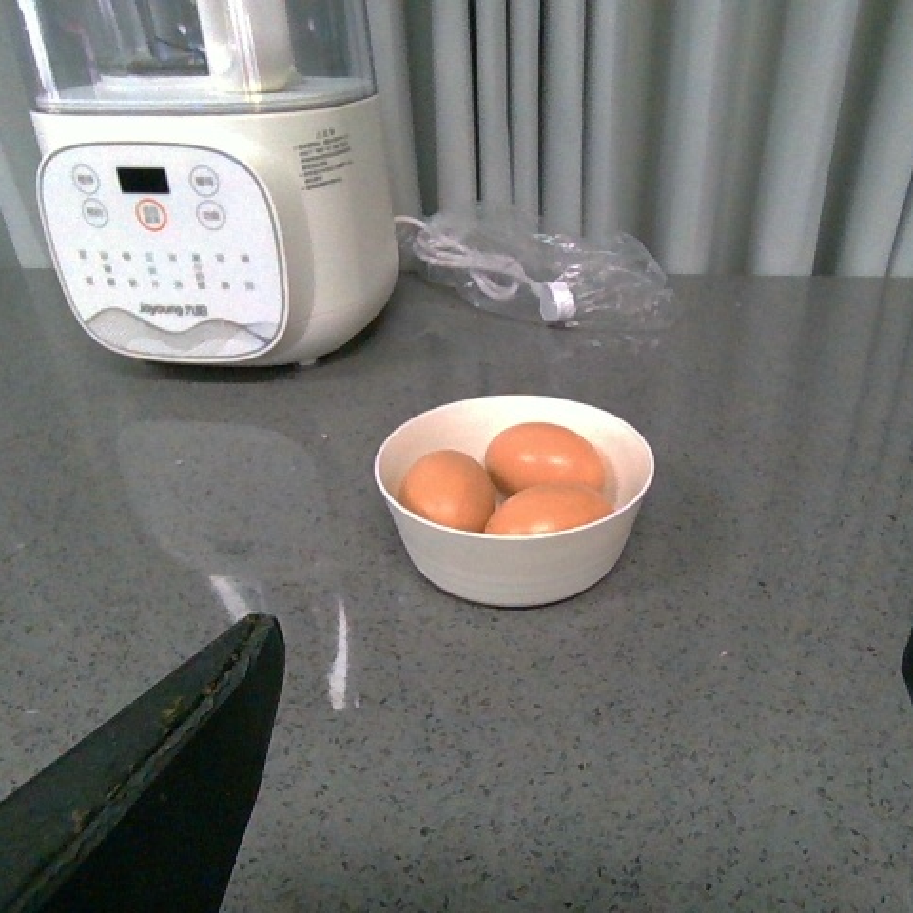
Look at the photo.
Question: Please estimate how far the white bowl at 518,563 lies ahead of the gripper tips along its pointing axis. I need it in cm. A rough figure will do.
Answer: Estimated 15 cm.

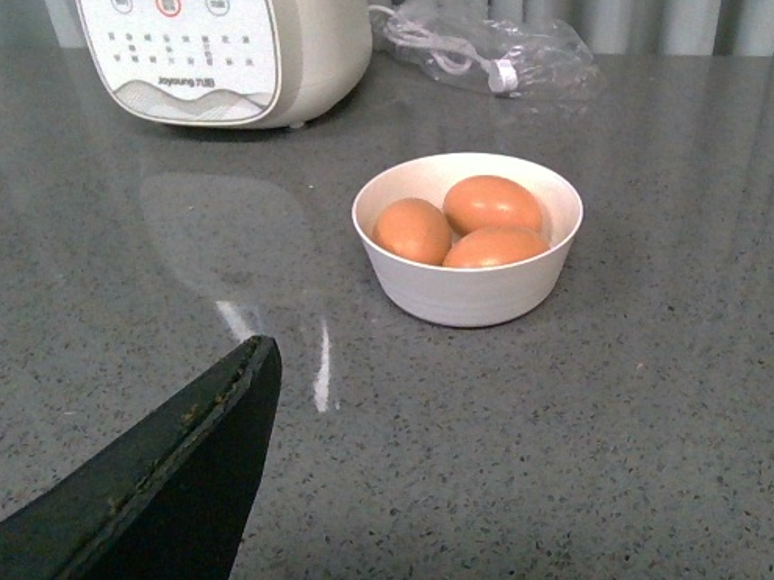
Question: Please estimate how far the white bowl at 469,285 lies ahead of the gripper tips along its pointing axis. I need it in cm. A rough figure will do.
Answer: Estimated 15 cm.

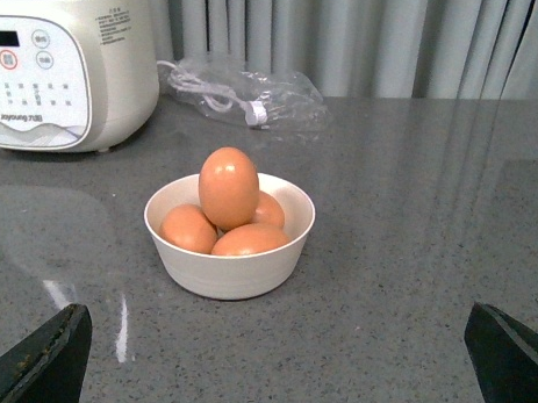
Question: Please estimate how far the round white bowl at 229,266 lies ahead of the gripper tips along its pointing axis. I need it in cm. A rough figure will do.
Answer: Estimated 15 cm.

